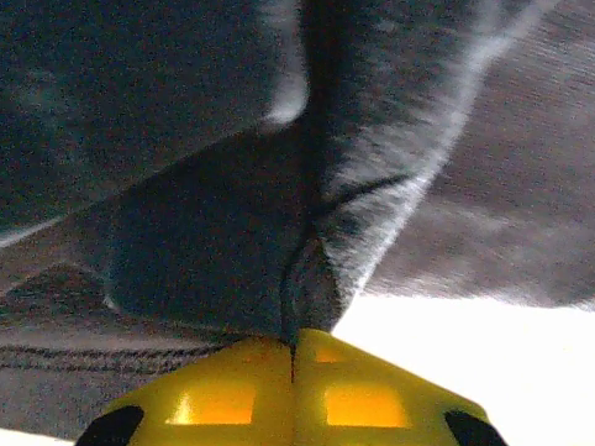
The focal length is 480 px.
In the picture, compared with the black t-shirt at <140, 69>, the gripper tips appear lower.
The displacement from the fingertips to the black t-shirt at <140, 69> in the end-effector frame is 2.5 centimetres left, 5.3 centimetres up and 1.0 centimetres forward.
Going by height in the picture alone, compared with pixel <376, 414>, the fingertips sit higher.
